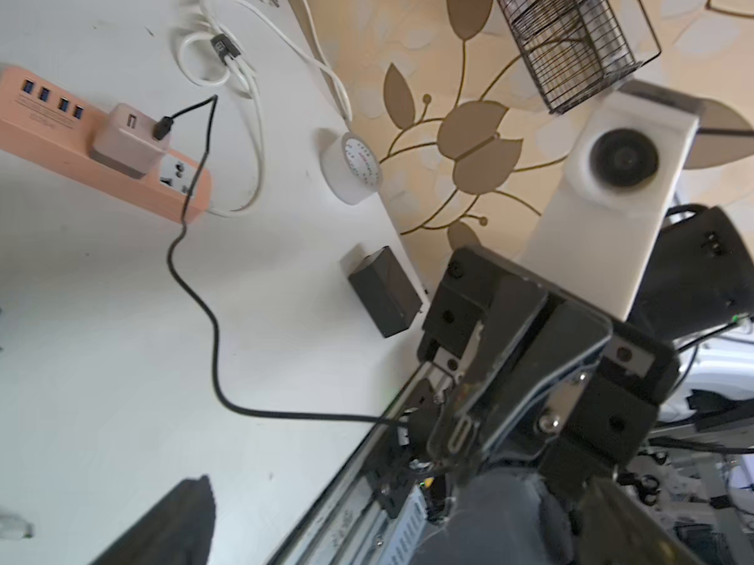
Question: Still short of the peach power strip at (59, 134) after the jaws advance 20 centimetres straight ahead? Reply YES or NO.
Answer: YES

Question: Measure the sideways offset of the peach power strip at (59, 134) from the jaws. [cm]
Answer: left: 24.7

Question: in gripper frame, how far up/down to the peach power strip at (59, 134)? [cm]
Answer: up: 2.9

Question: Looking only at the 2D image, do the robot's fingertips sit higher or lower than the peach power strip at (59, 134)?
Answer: lower

